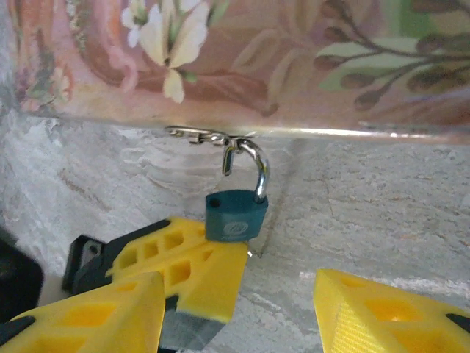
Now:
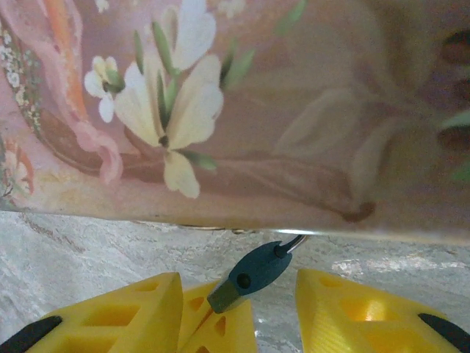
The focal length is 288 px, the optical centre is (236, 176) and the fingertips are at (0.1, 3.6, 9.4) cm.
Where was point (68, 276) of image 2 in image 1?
[92, 232]
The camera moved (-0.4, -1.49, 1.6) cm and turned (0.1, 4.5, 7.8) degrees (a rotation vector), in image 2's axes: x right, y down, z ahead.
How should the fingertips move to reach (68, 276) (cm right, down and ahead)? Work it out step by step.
Same point in image 1: (92, 232)
Lens distortion: small
Without the rotation = (92, 232) rotated by (-0.1, -4.5, -7.8) degrees = (72, 256)
Shift in y = 256 - 276 = -20 px
Pixels from centre = 256 - 176 = 80 px
Depth = (focal length × move down - pixels from centre × move ahead) / shift = (288 × (-1.49) - 80 × 1.6) / (-20) = (-429.12 - 128) / (-20) = -557.12 / (-20) = 27.9 cm
Right of the camera ≈ -16.5 cm
Down from the camera ≈ 9.9 cm
Offset = (right, down, depth) - fingertips = (-16.5, 9.9, 27.9) - (0.1, 3.6, 9.4) = (-16.6, 6.3, 18.5) cm
Between the fingers? no
